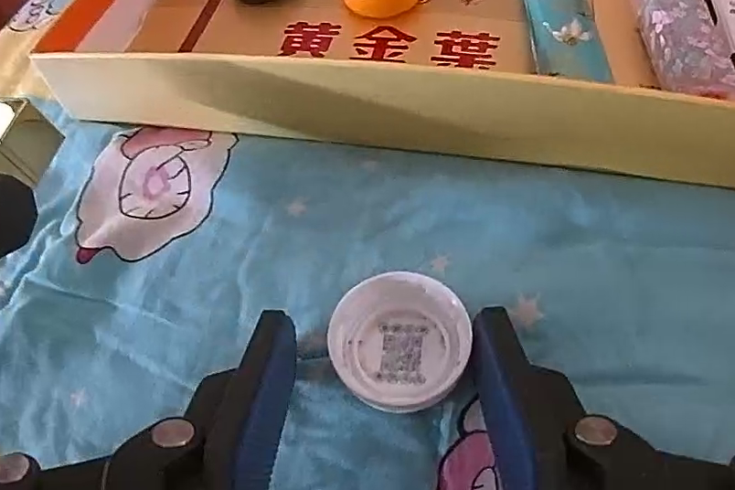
> Determine the distance from the white bottle cap at pixel (399, 341) to the shallow cardboard tray at pixel (483, 126). Write numbers in words.
Fifty-nine millimetres.
> check: width of the white bottle cap at pixel (399, 341) < 60 millimetres? Answer yes or no.
Yes.
> How far from the camera would you say the tablecloth at pixel (667, 273) is? Write numbers in words.
One hundred twenty-eight millimetres.
> Depth estimate for the white bottle cap at pixel (399, 341), please. Write numbers in words.
One hundred twenty-one millimetres.
